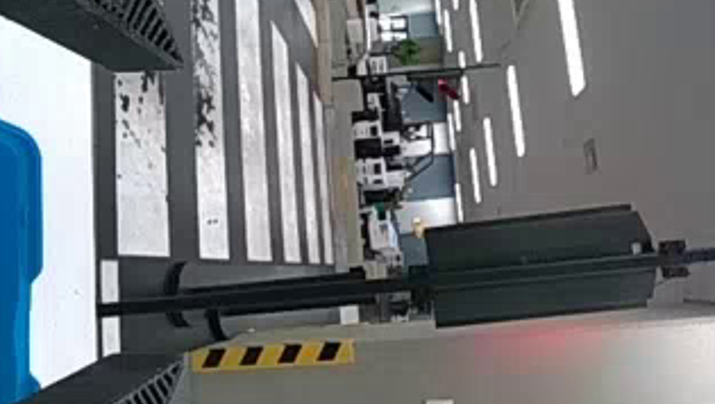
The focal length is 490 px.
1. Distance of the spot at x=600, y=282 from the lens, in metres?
1.55 m.
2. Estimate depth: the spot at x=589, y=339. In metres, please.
2.14 m.
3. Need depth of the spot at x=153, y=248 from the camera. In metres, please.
2.15 m.
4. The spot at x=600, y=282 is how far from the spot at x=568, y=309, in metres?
0.14 m.
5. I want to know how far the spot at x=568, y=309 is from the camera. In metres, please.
1.61 m.
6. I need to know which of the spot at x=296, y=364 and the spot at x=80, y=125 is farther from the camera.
The spot at x=296, y=364.
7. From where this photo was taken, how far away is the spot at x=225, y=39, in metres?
3.31 m.
